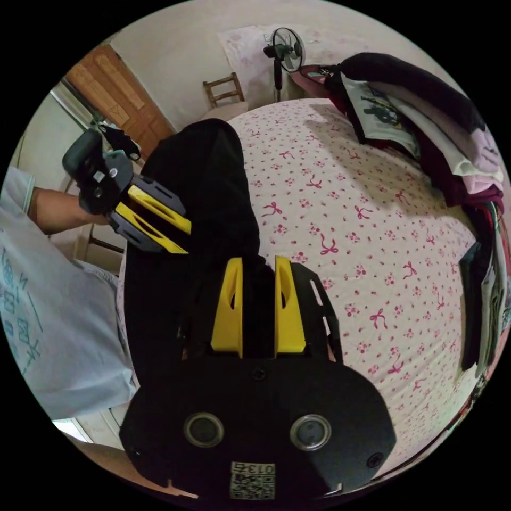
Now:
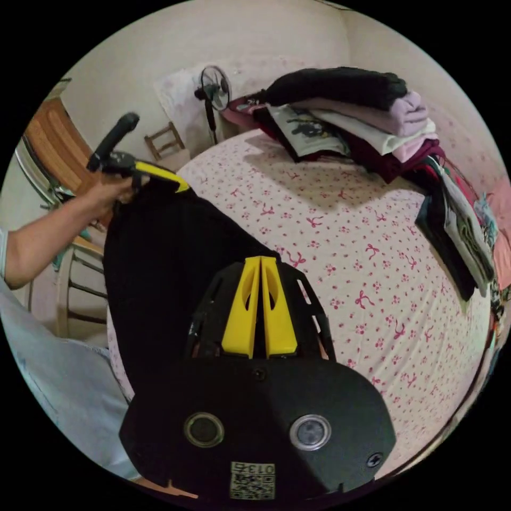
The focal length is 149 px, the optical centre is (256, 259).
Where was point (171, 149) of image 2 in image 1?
[229, 99]
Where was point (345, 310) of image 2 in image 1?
[357, 321]
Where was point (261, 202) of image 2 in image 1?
[310, 172]
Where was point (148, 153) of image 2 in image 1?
[204, 98]
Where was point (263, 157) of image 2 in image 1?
[325, 127]
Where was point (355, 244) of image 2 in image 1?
[396, 255]
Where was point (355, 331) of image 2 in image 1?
[356, 347]
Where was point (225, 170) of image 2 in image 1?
[280, 129]
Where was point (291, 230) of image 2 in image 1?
[334, 213]
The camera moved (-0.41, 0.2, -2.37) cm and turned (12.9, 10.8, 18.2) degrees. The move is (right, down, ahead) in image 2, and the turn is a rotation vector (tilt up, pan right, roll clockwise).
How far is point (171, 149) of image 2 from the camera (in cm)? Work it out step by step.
Same point in image 1: (229, 99)
Lens distortion: too large to triangulate
Estimated depth: about 119.7 cm
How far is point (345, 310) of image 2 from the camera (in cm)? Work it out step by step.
Same point in image 1: (357, 321)
Lens distortion: too large to triangulate
Estimated depth: about 19.7 cm
